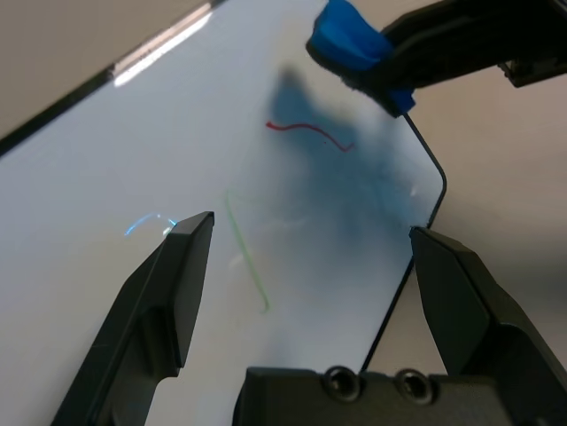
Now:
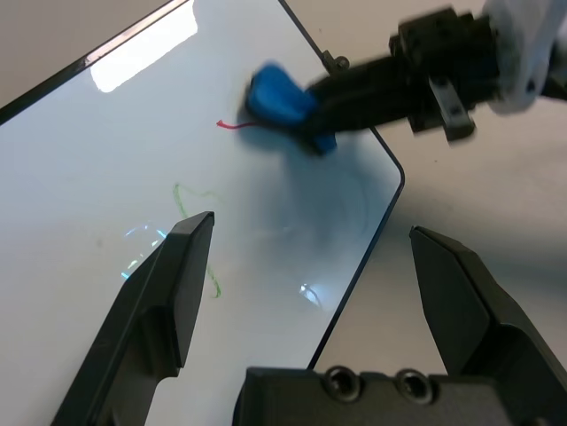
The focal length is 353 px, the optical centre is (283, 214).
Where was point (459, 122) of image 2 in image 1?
moved
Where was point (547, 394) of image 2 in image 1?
on the gripper
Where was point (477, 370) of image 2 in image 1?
on the gripper
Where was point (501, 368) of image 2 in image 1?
on the gripper
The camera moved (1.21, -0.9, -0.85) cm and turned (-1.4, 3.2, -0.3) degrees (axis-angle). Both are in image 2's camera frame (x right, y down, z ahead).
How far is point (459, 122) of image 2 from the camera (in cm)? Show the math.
Match in image 1: it moved, so can't triangulate
Depth by eye ≈ 18.0 cm
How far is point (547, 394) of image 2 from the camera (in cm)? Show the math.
Match in image 1: it moves with the camera, so can't triangulate
Depth by eye ≈ 7.0 cm
